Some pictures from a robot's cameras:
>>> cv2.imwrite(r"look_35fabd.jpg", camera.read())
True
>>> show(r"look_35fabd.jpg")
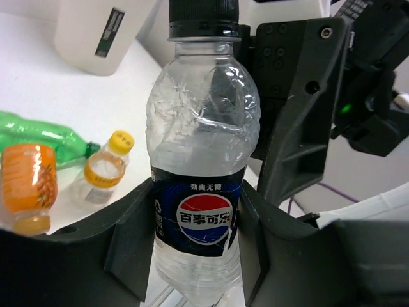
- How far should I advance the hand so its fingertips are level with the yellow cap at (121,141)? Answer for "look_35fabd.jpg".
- 14 cm
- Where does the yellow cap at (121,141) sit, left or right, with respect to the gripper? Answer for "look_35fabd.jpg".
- left
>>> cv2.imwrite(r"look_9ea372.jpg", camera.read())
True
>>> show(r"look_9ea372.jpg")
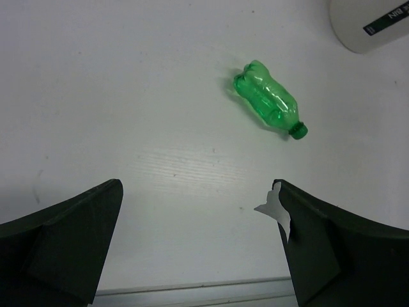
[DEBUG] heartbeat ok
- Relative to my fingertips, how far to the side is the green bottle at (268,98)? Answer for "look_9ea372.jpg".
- right 11 cm
